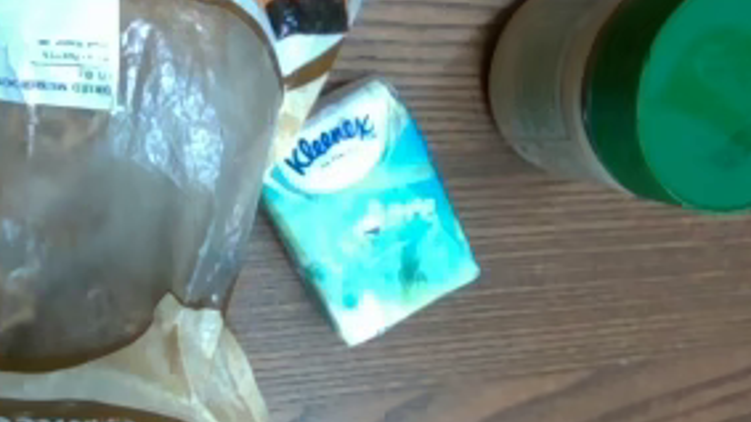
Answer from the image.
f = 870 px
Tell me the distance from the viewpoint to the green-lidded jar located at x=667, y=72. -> about 22.5 centimeters
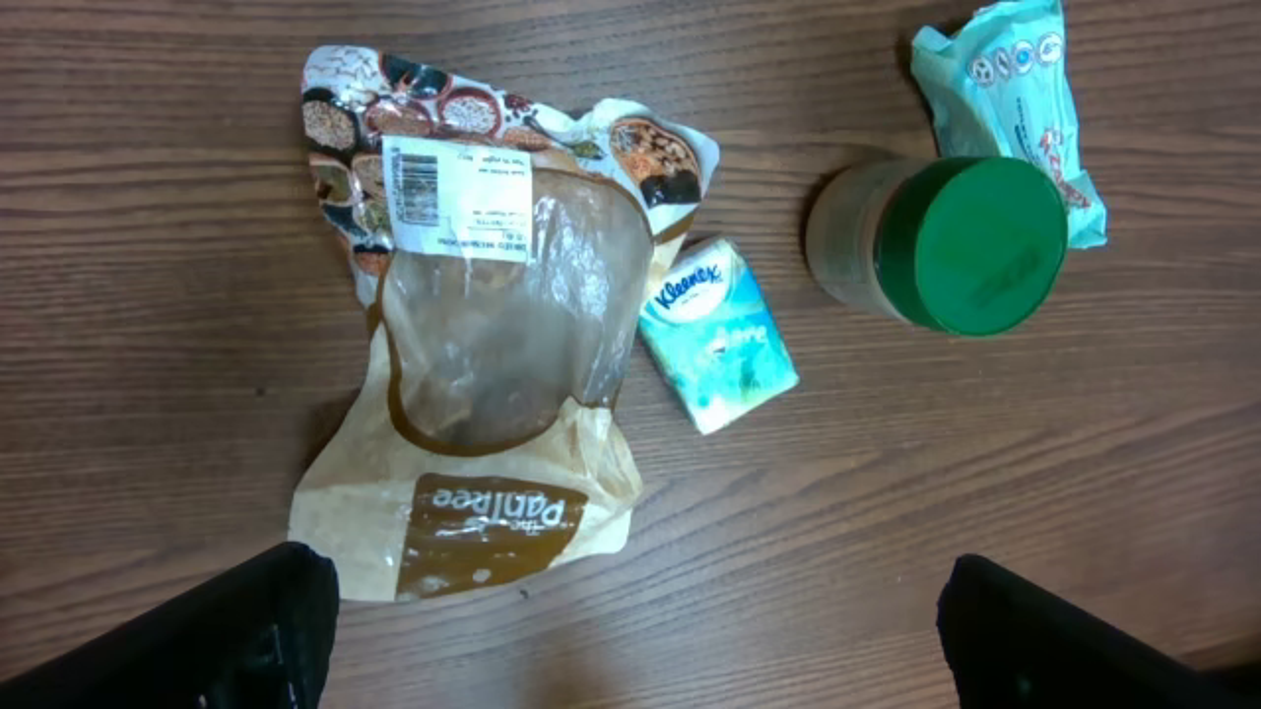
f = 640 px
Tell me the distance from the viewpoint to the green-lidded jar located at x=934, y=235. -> about 22.7 centimeters
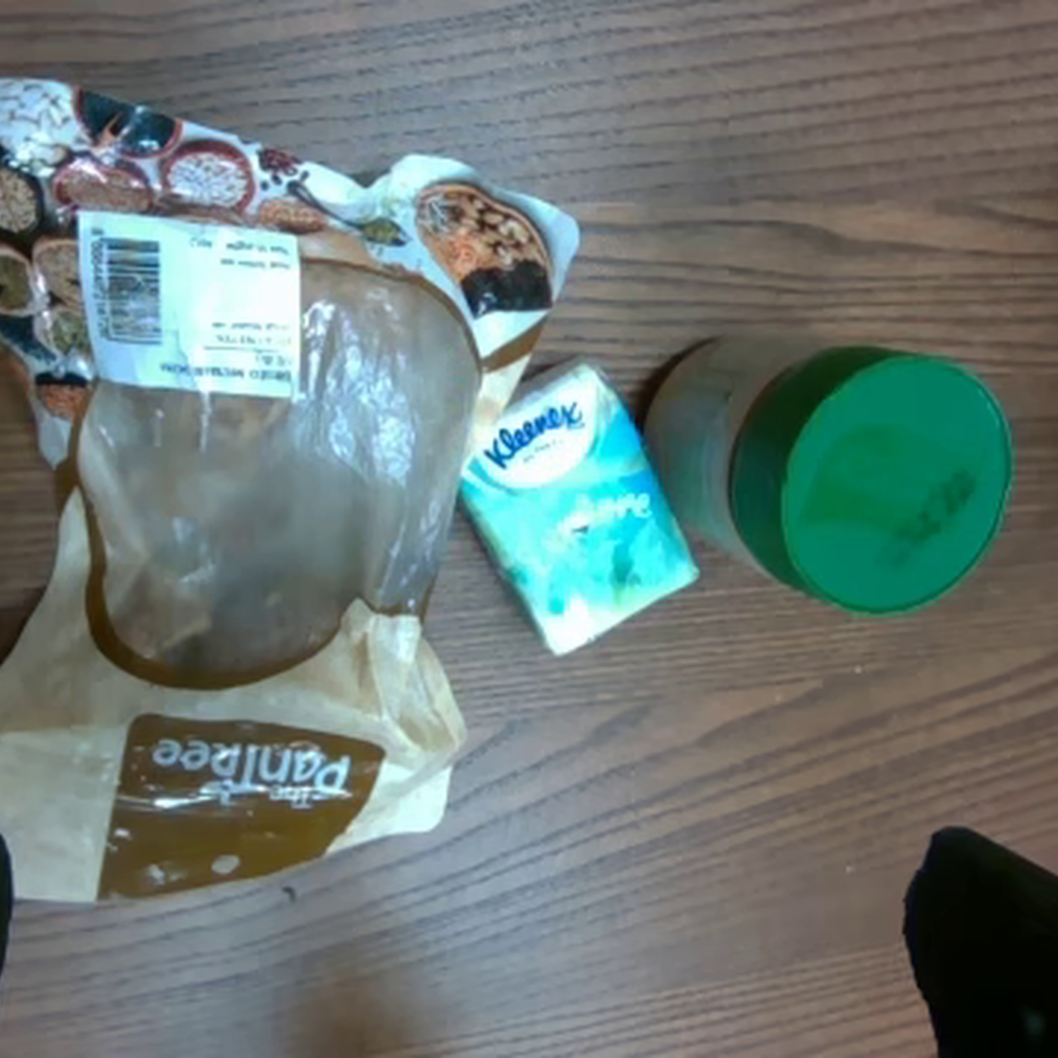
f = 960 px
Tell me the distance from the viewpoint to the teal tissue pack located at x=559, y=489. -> about 27.5 centimeters
